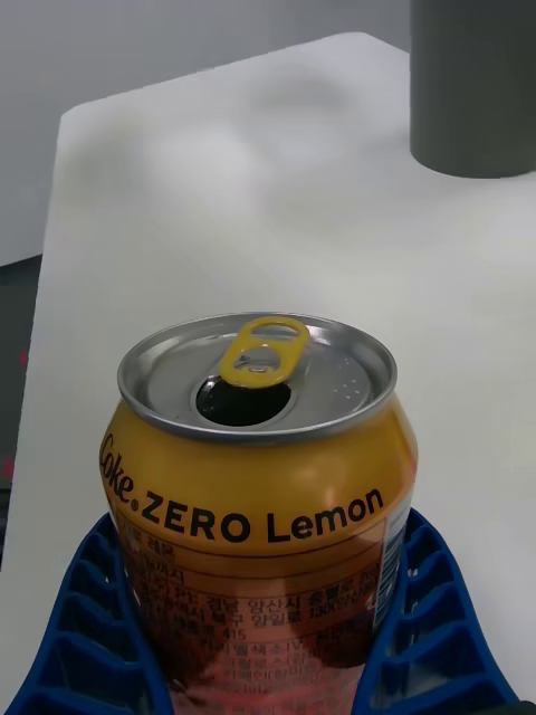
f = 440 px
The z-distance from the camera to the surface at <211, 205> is 520 mm.
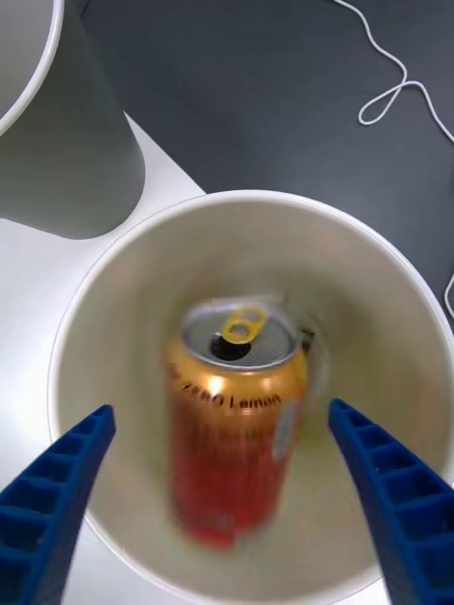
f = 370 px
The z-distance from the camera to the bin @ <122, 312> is 243 mm.
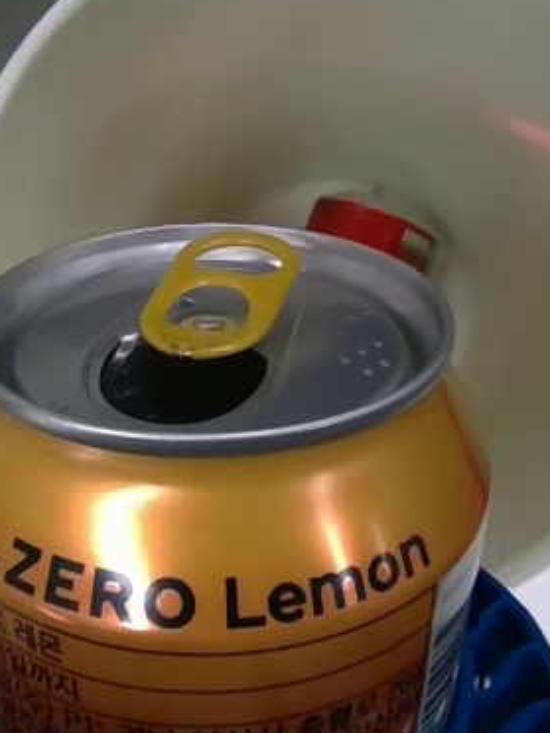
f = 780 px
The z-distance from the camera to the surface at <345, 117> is 340 mm.
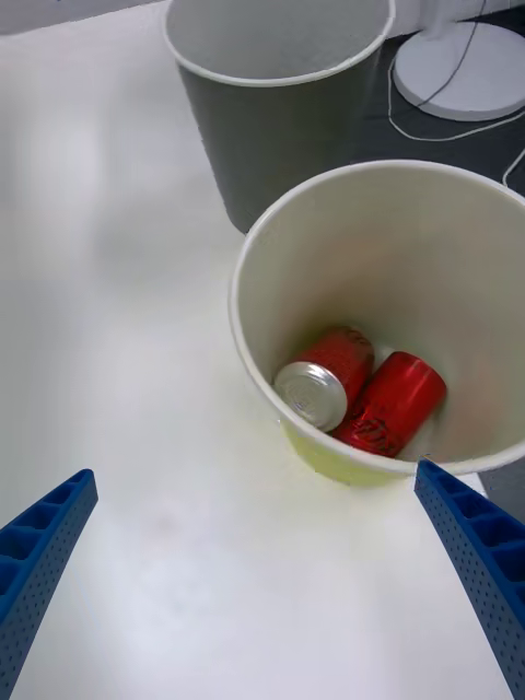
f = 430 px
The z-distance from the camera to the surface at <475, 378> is 354 mm.
